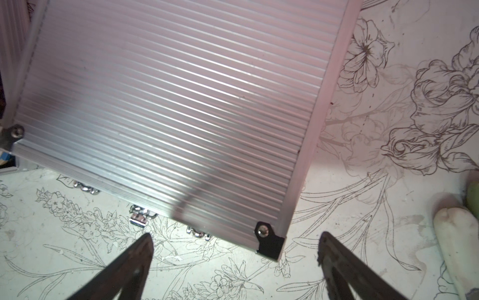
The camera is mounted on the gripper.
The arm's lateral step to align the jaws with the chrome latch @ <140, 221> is 0.105 m left.
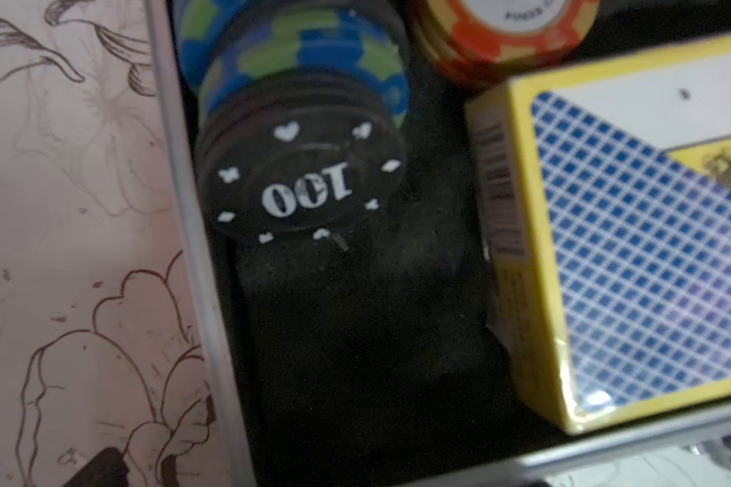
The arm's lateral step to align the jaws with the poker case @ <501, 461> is 0.036 m right.
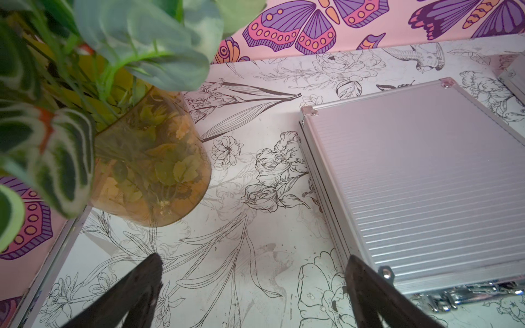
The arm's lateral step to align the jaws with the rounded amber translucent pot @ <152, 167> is 0.104 m left.
